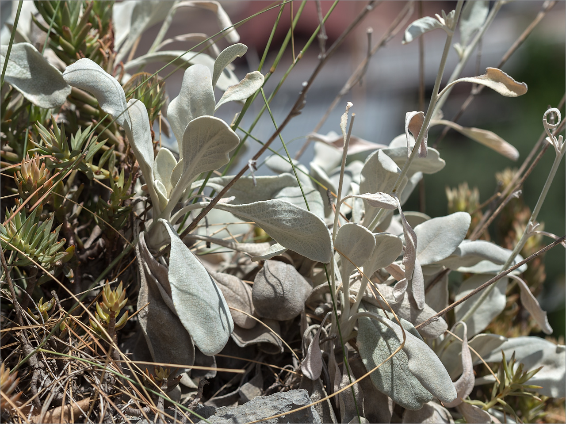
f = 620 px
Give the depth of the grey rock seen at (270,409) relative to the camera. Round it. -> 29 centimeters or so.
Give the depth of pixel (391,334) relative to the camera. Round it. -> 32 centimeters or so.
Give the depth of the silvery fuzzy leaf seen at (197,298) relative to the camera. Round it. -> 28 centimeters or so.
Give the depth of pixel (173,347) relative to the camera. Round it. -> 31 centimeters or so.
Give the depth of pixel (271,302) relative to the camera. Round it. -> 34 centimeters or so.
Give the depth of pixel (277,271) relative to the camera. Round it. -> 35 centimeters or so.
